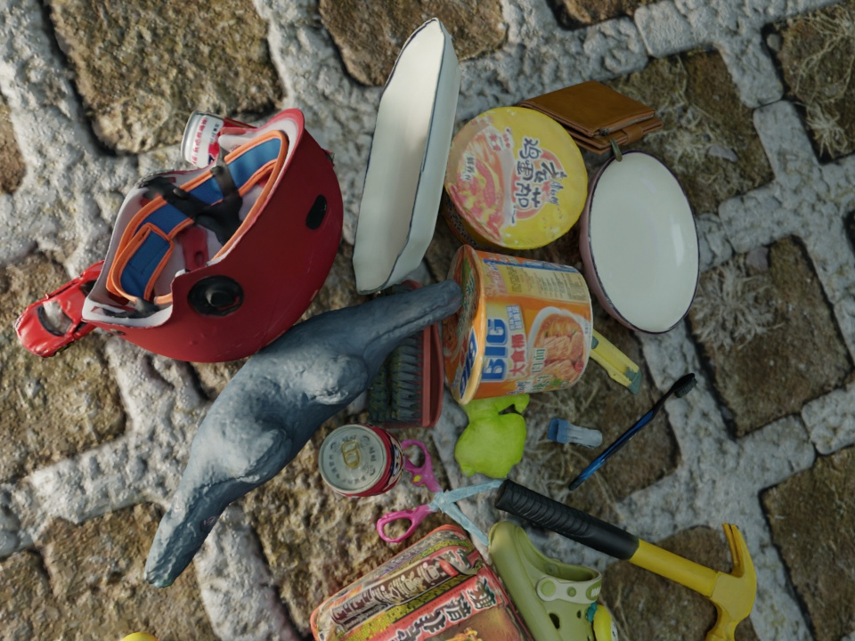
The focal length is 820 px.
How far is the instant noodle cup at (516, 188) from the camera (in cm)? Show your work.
Edges: (516, 106), (516, 251)
True size ≈ 14.5 cm
Apparent size = 251 - 106 = 145 px
Depth = focal length · true size / apparent size = 820 · 14.5 / 145 = 82.0 cm
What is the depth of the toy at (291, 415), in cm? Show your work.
Edges: (145, 579), (456, 282)
True size ≈ 38.1 cm
Apparent size = √((456 - 145)² + (579 - 282)²) = 430 px
Depth = focal length · true size / apparent size = 820 · 38.1 / 430 = 72.7 cm
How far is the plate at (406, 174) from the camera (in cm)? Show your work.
Edges: (432, 19), (385, 289)
True size ≈ 26.0 cm
Apparent size = √((432 - 385)² + (289 - 19)²) = 274 px
Depth = focal length · true size / apparent size = 820 · 26.0 / 274 = 77.8 cm
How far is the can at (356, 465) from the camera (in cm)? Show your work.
Edges: (318, 460), (404, 460)
True size ≈ 7.9 cm
Apparent size = 404 - 318 = 86 px
Depth = focal length · true size / apparent size = 820 · 7.9 / 86 = 75.3 cm
